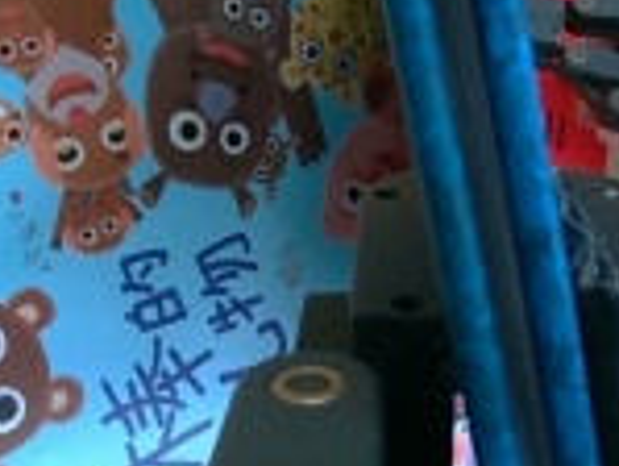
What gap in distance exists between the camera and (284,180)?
0.972ft

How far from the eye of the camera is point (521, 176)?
68 millimetres

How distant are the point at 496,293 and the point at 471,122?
1.4 cm

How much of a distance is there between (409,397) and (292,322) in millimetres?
217

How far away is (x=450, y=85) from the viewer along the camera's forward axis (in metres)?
0.069

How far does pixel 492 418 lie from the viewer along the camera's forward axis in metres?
0.073

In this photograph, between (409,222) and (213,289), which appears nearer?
(409,222)

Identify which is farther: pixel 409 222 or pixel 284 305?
pixel 284 305

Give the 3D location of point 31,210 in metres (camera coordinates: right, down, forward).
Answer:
(-0.075, -0.006, 0.254)

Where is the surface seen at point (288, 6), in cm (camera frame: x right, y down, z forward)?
(-0.6, -7.3, 29.5)

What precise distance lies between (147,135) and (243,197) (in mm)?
36

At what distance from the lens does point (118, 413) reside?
0.882 ft

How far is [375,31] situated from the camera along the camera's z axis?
315 millimetres

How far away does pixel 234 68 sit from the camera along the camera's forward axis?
0.285 m

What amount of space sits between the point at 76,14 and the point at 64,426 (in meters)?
0.115

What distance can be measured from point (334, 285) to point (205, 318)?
0.048 m

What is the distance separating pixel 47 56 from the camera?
255 mm

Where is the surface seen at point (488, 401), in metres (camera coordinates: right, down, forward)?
(0.015, 0.014, 0.073)

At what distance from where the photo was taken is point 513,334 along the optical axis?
0.236ft

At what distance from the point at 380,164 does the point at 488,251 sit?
9.74 inches
